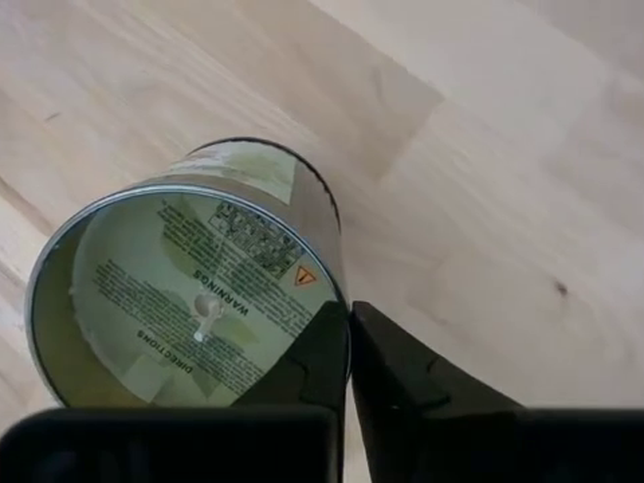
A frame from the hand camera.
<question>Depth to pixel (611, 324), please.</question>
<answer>Pixel (611, 324) sits 192mm from the camera.</answer>
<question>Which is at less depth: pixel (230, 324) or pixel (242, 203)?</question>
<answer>The nearer to the camera, of pixel (230, 324) and pixel (242, 203), is pixel (242, 203).</answer>
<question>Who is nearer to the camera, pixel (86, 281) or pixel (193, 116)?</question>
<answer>Of pixel (86, 281) and pixel (193, 116), the lower depth value goes to pixel (86, 281).</answer>
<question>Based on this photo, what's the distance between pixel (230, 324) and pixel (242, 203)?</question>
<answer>Straight-line distance, pixel (230, 324) to pixel (242, 203): 45mm.</answer>
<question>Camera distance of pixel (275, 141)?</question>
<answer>From the viewpoint of this photo, pixel (275, 141) is 220mm away.</answer>
